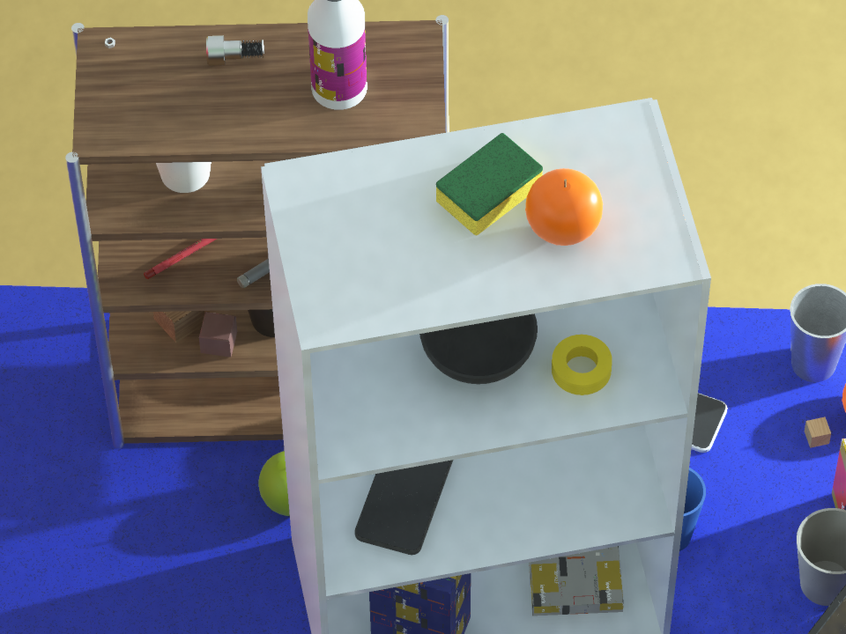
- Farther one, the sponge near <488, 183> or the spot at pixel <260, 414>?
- The spot at pixel <260, 414>
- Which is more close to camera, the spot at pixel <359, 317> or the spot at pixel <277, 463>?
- The spot at pixel <359, 317>
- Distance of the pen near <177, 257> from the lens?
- 368cm
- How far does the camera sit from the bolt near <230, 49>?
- 346cm
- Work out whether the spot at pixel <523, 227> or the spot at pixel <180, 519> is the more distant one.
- The spot at pixel <180, 519>
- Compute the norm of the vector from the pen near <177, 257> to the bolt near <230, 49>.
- 31cm
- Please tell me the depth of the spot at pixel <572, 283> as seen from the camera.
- 314cm
